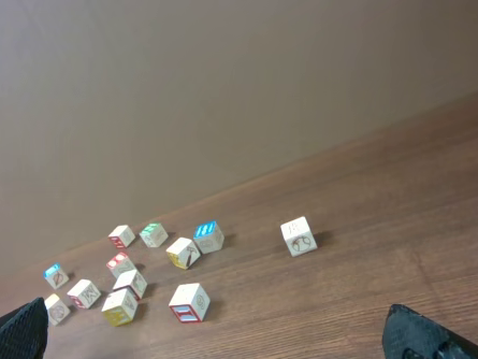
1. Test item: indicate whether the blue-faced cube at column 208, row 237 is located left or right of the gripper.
My answer: left.
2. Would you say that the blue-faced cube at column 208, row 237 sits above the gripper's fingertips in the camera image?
Yes.
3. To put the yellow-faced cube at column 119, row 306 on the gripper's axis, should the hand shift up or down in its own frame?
Go down.
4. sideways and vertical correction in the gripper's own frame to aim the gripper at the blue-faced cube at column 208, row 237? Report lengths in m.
It's 0.012 m to the left and 0.180 m down.
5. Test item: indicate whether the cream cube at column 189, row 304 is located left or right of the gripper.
My answer: left.
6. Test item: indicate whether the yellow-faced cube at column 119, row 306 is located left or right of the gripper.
My answer: left.
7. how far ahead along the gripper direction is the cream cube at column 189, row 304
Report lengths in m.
0.211 m.
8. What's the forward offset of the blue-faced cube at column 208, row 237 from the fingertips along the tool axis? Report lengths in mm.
Approx. 334 mm.
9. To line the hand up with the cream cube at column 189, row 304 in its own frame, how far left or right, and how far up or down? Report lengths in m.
The alignment correction needed for the cream cube at column 189, row 304 in the gripper's frame is 0.029 m to the left and 0.187 m down.
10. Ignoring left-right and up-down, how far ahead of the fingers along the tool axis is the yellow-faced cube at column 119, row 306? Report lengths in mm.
Still 255 mm.
